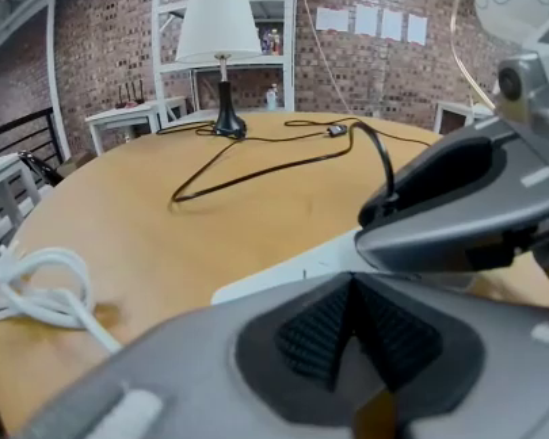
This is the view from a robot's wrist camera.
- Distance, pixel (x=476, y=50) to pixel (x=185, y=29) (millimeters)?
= 2634
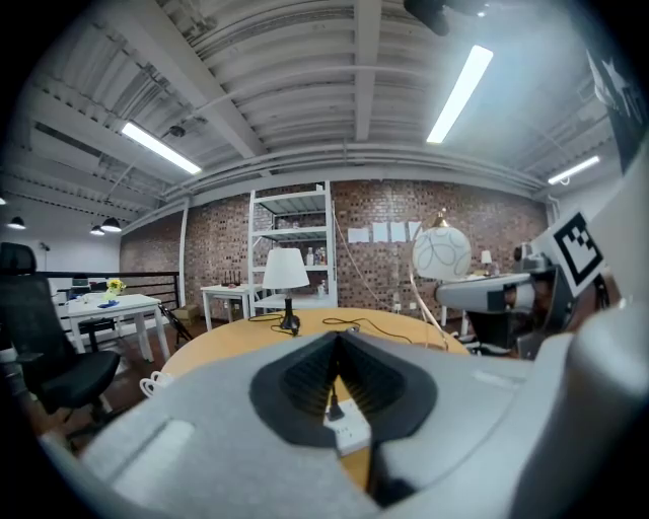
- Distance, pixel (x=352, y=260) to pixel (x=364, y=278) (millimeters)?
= 295
